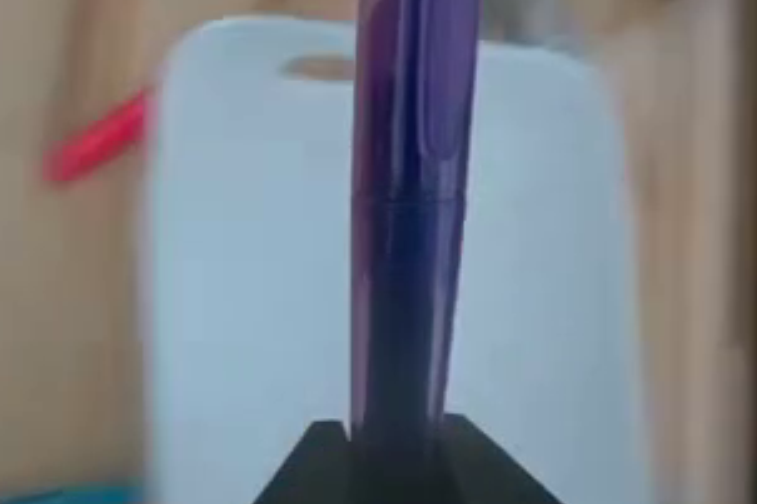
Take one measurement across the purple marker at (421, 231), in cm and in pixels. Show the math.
True size ~ 1.2 cm
Edges: (352, 226), (462, 234)
Apparent size = sqrt((462 - 352)**2 + (234 - 226)**2) = 110 px
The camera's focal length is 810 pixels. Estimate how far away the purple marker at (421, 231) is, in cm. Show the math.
Depth = focal length * true size / apparent size = 810 * 1.2 / 110 = 8.8 cm
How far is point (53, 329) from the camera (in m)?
0.26
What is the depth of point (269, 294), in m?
0.27
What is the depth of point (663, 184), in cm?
35.7
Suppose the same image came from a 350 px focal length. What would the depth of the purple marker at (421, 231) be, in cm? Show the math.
Depth = focal length * true size / apparent size = 350 * 1.2 / 110 = 3.8 cm
